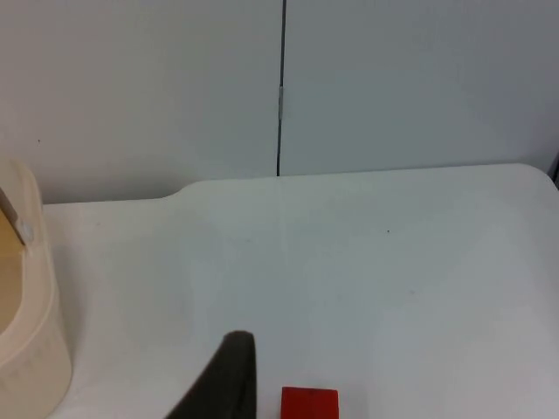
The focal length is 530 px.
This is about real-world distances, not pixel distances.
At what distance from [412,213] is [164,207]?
0.315 m

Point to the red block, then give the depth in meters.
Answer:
[310, 405], 0.454 meters

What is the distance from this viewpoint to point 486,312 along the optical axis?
58.0cm

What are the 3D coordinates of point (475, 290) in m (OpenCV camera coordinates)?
(0.221, 0.074, 0.600)

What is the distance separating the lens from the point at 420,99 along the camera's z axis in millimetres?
639

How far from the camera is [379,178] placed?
0.724 metres

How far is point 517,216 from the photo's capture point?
2.237 feet

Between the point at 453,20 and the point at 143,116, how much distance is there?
1.150 feet

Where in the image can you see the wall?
(393, 78)

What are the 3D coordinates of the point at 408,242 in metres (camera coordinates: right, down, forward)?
(0.157, 0.021, 0.646)

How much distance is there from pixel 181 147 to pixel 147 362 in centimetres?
26.3

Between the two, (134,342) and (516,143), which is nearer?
(134,342)

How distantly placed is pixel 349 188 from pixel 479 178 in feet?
0.593

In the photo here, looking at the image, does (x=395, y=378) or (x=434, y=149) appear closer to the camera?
(x=395, y=378)

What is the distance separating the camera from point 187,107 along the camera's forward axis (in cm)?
60.5

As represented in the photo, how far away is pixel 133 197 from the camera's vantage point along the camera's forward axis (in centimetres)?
71.2

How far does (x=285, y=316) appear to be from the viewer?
56.8cm

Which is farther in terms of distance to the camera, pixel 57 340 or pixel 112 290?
pixel 112 290

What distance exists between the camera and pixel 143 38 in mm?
532
